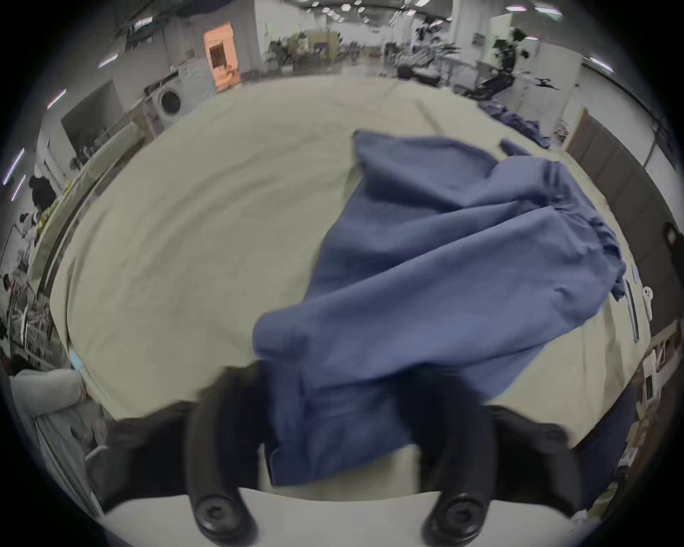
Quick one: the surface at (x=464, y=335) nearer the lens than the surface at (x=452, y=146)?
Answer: Yes.
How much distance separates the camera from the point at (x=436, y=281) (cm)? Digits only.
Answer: 14
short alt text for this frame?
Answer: Crumpled garment on a cloth-covered table
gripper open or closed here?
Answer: It's open, with the two fingers well apart.
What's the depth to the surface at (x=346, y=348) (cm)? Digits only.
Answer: 13
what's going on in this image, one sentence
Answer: A wide-angle gripper camera looks down at a rumpled piece of blue fabric on a beige-covered table, with a large lab-like room behind it.
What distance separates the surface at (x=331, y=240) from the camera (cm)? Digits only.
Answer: 14
